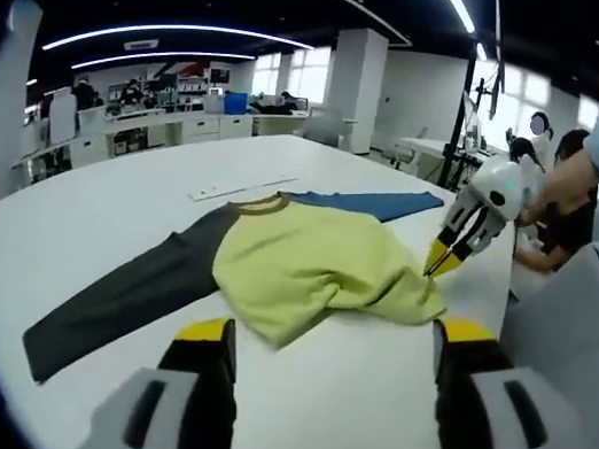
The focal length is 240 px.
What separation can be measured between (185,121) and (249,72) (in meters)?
5.67

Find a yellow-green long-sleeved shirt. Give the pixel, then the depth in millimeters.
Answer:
(317,263), 303 millimeters

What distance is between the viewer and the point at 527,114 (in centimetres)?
254.5

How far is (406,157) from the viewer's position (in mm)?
2964

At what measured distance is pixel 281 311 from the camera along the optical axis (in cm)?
24.3

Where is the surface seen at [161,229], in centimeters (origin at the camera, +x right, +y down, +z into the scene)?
(-24.5, 0.9, 37.7)

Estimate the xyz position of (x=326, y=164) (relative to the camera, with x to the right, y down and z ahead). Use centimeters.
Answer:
(9.0, -20.4, 80.6)

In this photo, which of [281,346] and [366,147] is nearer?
[281,346]

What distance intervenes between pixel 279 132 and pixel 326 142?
1.990 feet

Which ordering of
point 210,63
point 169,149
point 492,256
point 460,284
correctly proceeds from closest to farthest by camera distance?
point 460,284, point 492,256, point 169,149, point 210,63

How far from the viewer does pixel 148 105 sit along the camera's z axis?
14.657 ft

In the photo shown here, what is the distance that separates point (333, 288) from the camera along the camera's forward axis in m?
0.27

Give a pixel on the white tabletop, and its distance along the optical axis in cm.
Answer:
(126, 198), 46.6 cm

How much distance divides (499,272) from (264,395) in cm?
43.8

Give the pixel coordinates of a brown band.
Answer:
[261,204]

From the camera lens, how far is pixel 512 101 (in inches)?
105.99

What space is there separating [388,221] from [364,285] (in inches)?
10.12

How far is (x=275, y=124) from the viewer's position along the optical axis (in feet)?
9.15

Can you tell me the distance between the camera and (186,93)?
5.37 m

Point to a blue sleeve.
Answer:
[373,203]

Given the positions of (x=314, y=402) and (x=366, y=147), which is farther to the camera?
(x=366, y=147)

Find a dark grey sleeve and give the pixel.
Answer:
[126,295]

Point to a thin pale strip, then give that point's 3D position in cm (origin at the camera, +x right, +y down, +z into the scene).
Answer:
(241, 188), at (-13.7, -8.2, 55.5)
